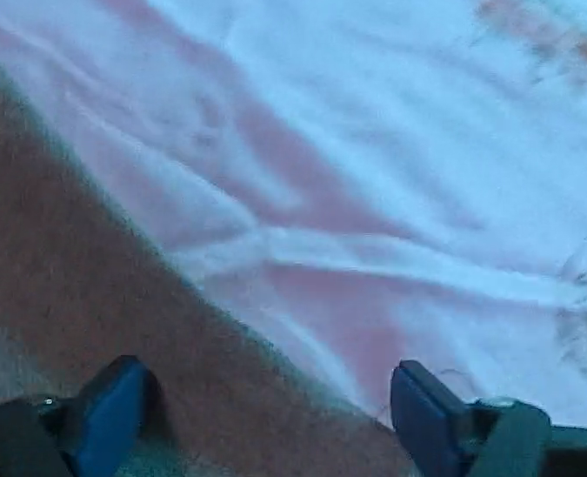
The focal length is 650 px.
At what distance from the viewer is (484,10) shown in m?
0.347

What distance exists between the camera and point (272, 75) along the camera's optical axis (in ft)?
0.806

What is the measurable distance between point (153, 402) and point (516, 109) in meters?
0.221

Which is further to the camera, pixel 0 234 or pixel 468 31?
pixel 468 31

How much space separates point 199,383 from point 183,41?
0.160 metres

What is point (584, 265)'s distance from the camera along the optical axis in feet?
0.729

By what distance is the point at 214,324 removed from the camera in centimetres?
13.8

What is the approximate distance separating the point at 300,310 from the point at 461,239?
6.7 cm

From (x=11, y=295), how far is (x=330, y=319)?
0.086 metres

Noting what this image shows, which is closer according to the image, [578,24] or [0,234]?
[0,234]

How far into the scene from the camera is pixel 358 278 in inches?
7.46

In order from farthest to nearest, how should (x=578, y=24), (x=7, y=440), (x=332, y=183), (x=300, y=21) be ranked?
(x=578, y=24), (x=300, y=21), (x=332, y=183), (x=7, y=440)

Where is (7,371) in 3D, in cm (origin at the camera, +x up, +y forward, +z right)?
(-2.8, 12.6, -6.0)

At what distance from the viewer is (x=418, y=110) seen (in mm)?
258

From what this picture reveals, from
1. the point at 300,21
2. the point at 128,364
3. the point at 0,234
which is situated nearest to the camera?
the point at 128,364

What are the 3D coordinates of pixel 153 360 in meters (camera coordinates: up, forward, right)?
(-0.026, 0.133, -0.029)

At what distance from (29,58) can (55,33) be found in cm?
2.0

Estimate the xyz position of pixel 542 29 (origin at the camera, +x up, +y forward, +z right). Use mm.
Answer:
(125, 357, 150)

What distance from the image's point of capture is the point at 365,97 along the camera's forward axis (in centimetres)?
25.3

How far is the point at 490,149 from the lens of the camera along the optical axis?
9.95 inches

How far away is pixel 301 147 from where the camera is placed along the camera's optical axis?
22.1 centimetres

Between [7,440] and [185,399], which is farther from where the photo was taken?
[185,399]

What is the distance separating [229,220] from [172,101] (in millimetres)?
56
